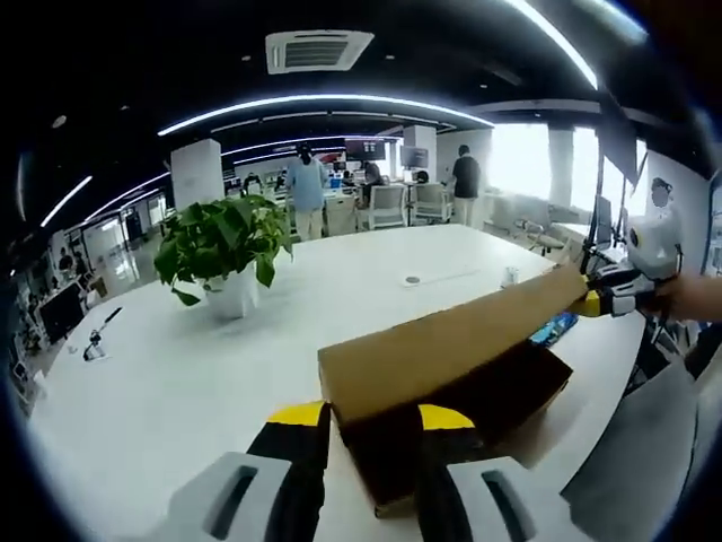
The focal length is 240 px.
The camera's distance to the point at <512, 241> is greater than its distance to the point at <487, 343> by 331 cm.
The distance from the camera to the point at <475, 355> comes out to 12 cm.
Between the point at <235, 203> and the point at <470, 102>, the nearer to the camera turns out to be the point at <235, 203>.
